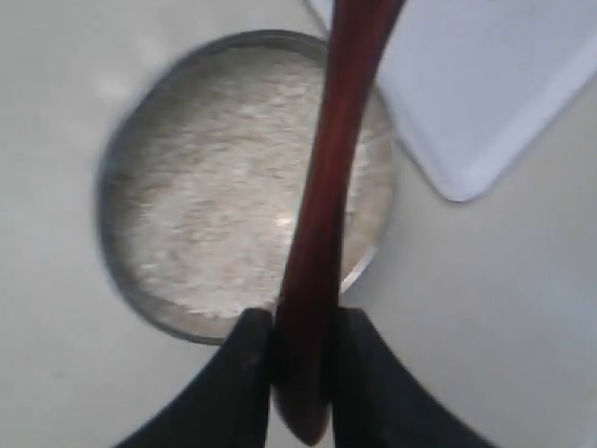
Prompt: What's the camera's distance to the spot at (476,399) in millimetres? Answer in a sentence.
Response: The spot at (476,399) is at a depth of 443 mm.

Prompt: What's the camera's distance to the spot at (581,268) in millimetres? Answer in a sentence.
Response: The spot at (581,268) is at a depth of 448 mm.

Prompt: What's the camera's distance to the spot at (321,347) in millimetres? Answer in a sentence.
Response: The spot at (321,347) is at a depth of 108 mm.

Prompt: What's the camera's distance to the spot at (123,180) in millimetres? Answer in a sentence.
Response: The spot at (123,180) is at a depth of 254 mm.

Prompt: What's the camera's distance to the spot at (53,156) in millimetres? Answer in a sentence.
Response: The spot at (53,156) is at a depth of 252 mm.

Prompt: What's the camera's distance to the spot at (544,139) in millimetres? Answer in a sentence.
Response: The spot at (544,139) is at a depth of 382 mm.

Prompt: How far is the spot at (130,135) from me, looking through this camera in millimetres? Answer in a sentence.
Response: The spot at (130,135) has a depth from the camera of 253 mm.

